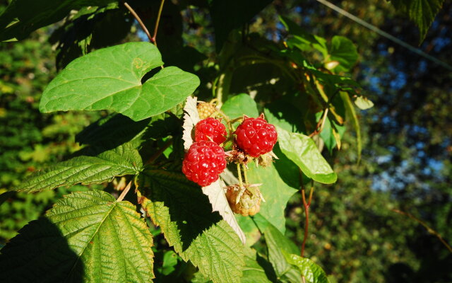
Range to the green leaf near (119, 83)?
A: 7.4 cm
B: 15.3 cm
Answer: B: 15.3 cm
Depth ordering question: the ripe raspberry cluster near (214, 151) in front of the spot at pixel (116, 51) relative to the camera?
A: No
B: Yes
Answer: B: Yes
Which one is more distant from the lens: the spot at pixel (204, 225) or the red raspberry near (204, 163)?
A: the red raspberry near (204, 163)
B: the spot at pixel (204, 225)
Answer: B: the spot at pixel (204, 225)
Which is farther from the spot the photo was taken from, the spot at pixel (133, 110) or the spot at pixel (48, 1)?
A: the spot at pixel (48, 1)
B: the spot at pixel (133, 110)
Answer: A: the spot at pixel (48, 1)
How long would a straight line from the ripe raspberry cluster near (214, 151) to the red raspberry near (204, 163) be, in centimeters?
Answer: 1.0 cm
